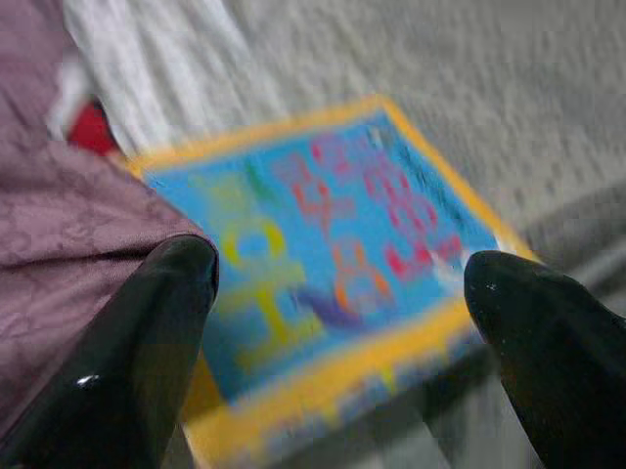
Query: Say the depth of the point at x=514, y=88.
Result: Somewhere near 33 cm.
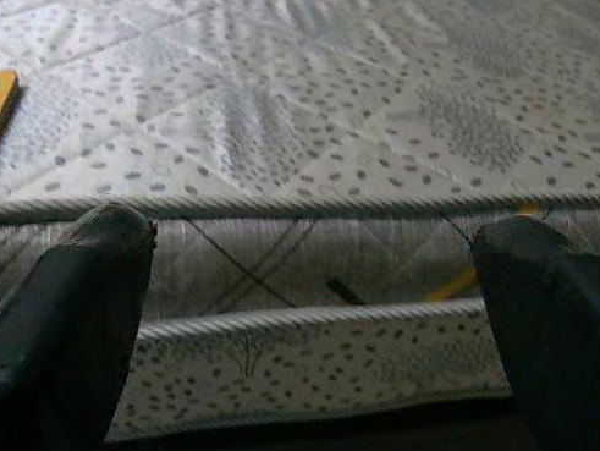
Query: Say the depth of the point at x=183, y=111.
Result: Somewhere near 33 cm.
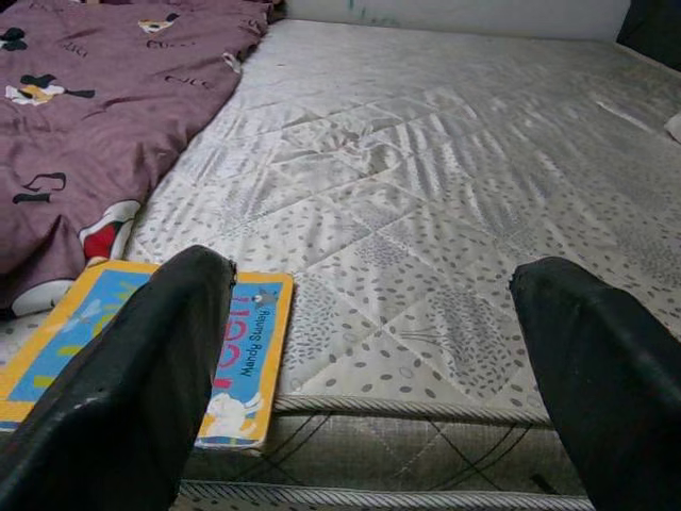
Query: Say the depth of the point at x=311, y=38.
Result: Somewhere near 119 cm.
